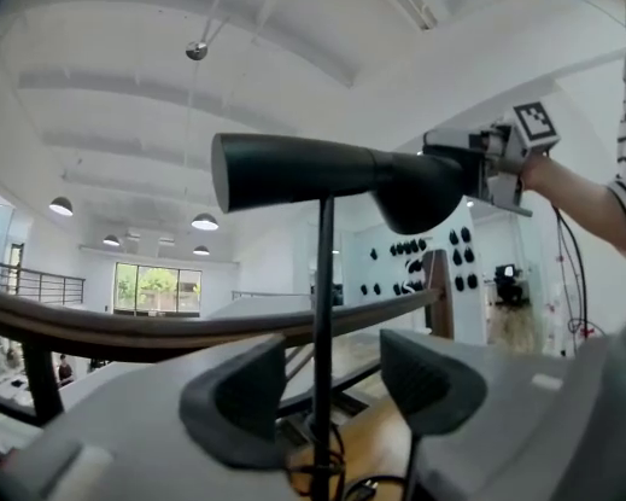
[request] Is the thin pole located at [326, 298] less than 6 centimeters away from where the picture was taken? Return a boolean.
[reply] False
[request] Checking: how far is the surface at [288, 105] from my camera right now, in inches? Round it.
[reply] About 106 inches
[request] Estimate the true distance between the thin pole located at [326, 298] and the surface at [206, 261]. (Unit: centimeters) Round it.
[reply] About 786 centimeters
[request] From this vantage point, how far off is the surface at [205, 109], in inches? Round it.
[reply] About 98 inches
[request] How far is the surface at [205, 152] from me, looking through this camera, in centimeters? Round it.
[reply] About 363 centimeters
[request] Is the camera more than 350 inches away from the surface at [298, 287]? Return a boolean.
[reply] False
